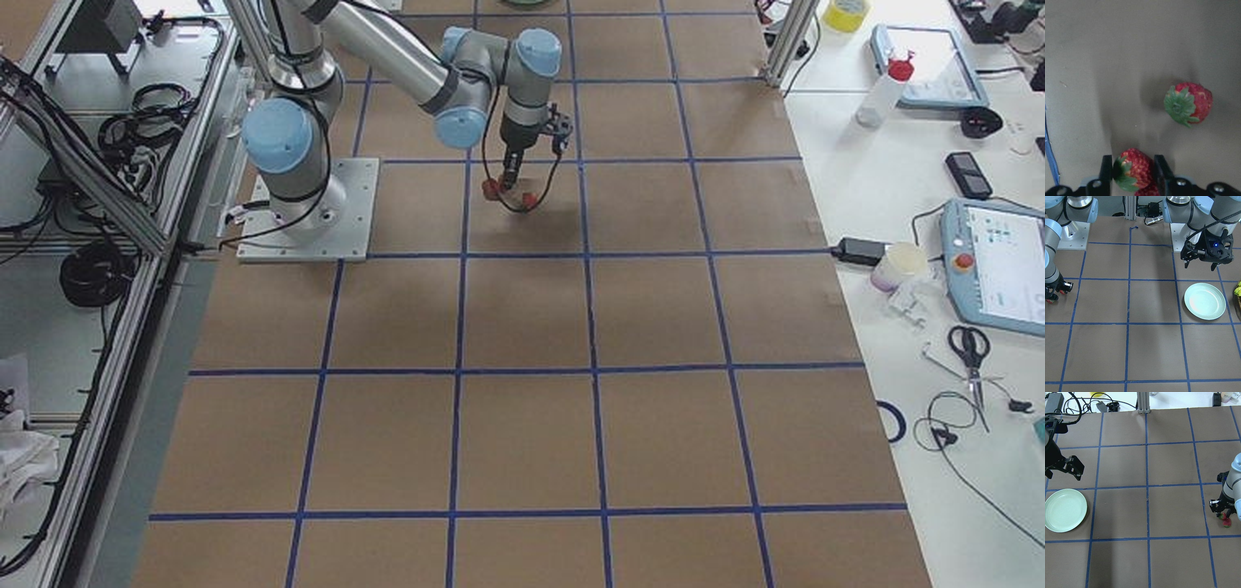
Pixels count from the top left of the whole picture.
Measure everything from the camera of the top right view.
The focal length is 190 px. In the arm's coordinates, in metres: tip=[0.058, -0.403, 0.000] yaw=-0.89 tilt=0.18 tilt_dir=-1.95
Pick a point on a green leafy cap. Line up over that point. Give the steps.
Green leafy cap: pixel (1120, 173)
Where the gripper would land: (1133, 166)
Error right in the picture ≈ -0.013 m
Error up in the picture ≈ 0.006 m (as if seen from straight overhead; perspective puts the point's pixel below the landing spot)
Picture right, in the arm's axes = (cos(yaw), sin(yaw)) = (cos(-0.89), sin(-0.89)) = (0.629, -0.777)
Picture up, in the arm's axes = (-sin(yaw), cos(yaw)) = (0.777, 0.629)
Move = error right × picture right + error up × picture up = -0.013 × (0.629, -0.777) + 0.006 × (0.777, 0.629) = (-0.004, 0.014) m
New position = tip + move = (0.058, -0.403) + (-0.004, 0.014) = (0.054, -0.389) m
Distance to move = √((-0.004)² + 0.014²) = 0.015 m
Already lined up (within 0.02 m)? 0.015 < 0.02, so yes
